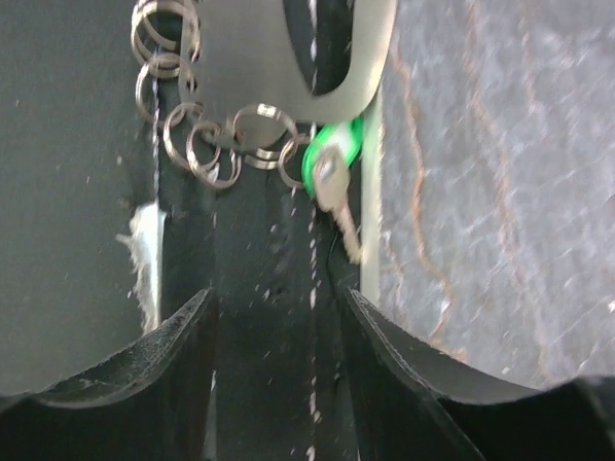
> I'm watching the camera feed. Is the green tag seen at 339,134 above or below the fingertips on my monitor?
In the photo, the green tag seen at 339,134 is above the fingertips.
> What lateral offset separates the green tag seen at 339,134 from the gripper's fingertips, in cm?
Close to 2.4 cm right.
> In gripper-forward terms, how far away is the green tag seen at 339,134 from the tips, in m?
That'd be 0.065 m.
